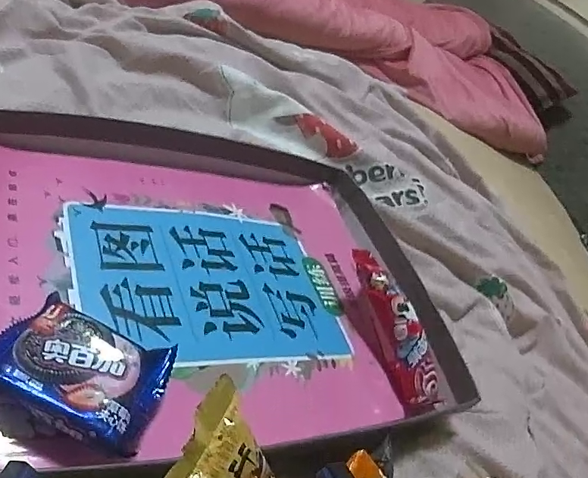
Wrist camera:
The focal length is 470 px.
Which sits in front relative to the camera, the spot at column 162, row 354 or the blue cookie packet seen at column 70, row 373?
The blue cookie packet seen at column 70, row 373.
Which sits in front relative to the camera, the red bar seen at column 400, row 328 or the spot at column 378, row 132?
The red bar seen at column 400, row 328.
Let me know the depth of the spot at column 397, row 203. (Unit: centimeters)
46.3 cm.
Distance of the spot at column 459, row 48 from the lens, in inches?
58.0 in.
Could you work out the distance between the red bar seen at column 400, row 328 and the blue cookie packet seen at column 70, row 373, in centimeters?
20.4 cm.
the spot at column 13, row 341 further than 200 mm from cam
No.
